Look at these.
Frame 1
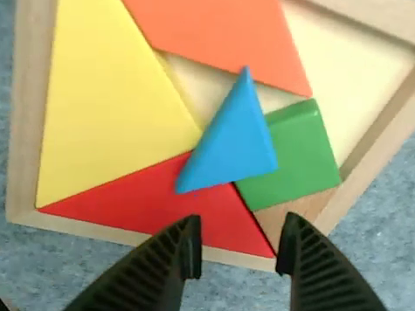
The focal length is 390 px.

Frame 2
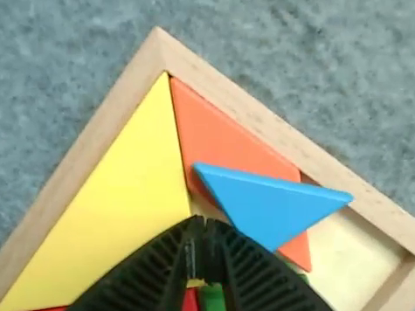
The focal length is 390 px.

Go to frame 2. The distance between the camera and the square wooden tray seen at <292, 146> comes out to 123 millimetres.
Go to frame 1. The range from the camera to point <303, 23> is 110 millimetres.
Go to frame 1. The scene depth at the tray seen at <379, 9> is 101 millimetres.
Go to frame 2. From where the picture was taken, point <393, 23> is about 124 millimetres away.
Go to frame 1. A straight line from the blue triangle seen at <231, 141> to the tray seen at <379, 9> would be 53 millimetres long.
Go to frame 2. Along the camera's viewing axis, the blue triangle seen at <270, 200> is 111 millimetres out.
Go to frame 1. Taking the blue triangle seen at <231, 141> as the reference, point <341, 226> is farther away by 55 millimetres.
